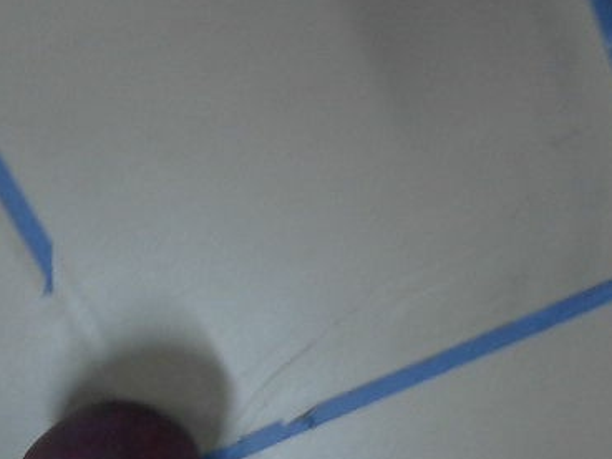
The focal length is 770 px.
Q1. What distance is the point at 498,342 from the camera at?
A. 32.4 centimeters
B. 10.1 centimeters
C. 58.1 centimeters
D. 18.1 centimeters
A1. A

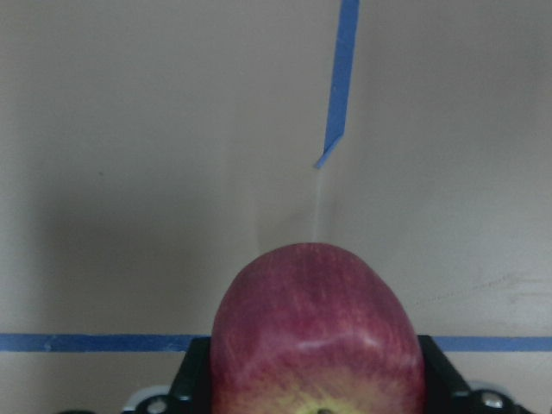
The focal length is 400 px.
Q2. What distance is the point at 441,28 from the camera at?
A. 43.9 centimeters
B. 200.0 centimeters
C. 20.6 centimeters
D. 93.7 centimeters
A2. C

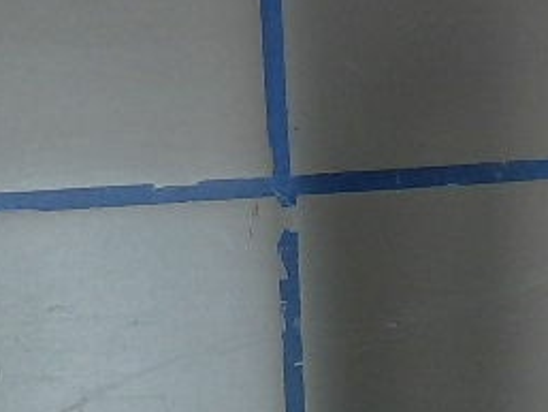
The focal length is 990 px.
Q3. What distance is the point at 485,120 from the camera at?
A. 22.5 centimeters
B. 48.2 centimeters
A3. B

